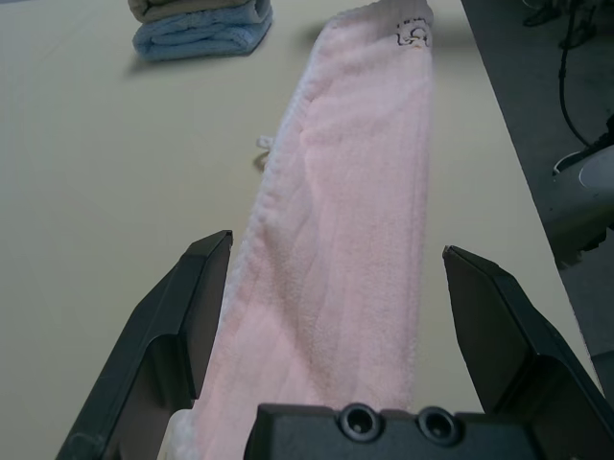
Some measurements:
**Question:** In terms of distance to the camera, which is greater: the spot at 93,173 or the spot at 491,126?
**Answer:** the spot at 93,173

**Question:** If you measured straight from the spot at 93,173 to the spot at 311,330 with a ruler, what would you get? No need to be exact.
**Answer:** 255 mm

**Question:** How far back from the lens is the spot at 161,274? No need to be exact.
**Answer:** 254 mm

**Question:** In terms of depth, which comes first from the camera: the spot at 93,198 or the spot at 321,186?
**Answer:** the spot at 321,186

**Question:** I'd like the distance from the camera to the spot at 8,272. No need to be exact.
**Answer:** 280 mm

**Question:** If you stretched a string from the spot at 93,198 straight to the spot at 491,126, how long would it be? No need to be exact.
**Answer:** 325 mm

